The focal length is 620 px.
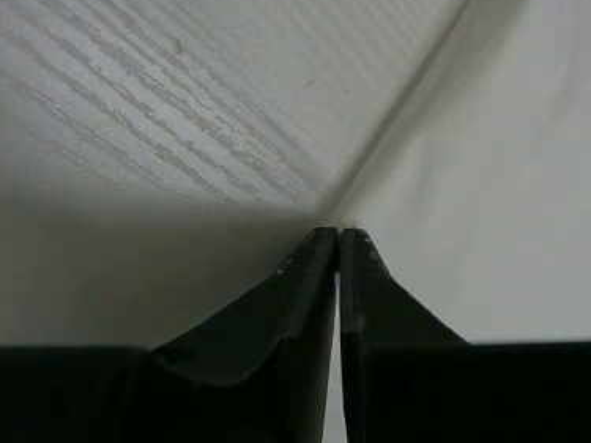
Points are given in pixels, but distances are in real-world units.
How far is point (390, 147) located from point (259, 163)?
0.04 m

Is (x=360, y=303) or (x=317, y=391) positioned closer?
(x=360, y=303)

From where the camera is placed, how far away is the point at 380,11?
0.15 metres

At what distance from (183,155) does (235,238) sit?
0.92 inches

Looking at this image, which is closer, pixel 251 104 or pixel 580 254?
pixel 251 104

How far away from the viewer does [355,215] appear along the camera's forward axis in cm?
15.8

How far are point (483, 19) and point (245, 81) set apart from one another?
8.1 cm

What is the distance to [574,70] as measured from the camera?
20.4 cm

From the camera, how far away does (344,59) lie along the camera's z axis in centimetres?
14.3

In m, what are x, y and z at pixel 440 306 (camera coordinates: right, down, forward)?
(0.045, 0.026, 0.190)

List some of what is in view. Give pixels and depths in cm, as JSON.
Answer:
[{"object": "shirt", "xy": [587, 136], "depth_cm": 22.0}]

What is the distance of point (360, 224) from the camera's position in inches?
6.30

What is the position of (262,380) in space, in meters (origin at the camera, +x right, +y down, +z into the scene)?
(-0.003, 0.016, 0.063)

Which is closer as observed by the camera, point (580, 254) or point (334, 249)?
point (334, 249)

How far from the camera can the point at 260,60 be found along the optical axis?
13.0cm

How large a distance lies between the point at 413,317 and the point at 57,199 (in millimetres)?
67

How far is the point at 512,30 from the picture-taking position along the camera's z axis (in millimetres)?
178

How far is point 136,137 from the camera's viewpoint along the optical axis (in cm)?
11.9
